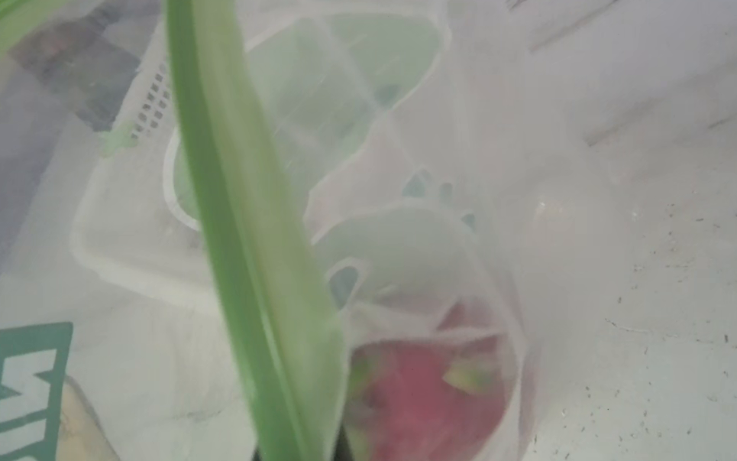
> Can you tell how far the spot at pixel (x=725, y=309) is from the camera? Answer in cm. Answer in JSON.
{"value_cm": 33.7}
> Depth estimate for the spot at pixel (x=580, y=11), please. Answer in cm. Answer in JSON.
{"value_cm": 42.3}
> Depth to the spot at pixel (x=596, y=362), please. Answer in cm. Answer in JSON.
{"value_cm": 35.3}
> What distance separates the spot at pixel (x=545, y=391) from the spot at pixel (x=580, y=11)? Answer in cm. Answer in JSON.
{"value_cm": 27.1}
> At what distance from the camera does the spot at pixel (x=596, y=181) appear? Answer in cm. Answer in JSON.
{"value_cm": 38.4}
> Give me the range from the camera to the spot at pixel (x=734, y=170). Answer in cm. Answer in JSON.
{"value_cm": 35.3}
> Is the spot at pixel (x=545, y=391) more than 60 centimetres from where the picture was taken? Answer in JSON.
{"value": false}
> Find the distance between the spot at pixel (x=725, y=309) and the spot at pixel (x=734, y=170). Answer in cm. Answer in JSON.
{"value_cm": 8.2}
